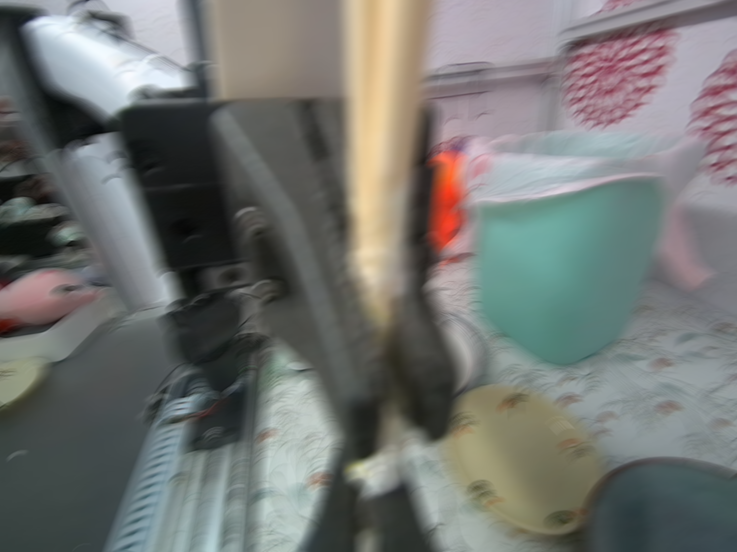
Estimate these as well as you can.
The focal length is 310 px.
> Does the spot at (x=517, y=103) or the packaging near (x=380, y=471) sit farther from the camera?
spot at (x=517, y=103)
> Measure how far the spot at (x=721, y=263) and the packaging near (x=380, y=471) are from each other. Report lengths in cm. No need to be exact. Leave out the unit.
73
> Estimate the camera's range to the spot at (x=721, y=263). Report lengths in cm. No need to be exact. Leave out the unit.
51
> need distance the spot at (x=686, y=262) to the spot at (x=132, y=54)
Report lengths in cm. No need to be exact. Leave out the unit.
59
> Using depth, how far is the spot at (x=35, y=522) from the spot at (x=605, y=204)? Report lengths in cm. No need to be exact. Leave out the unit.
67
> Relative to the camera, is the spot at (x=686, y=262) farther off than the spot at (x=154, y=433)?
no
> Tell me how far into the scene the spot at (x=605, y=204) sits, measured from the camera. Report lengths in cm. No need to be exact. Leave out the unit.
31
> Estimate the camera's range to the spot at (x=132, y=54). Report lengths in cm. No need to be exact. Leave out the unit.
25
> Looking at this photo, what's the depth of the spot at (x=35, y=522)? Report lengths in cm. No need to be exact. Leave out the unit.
33
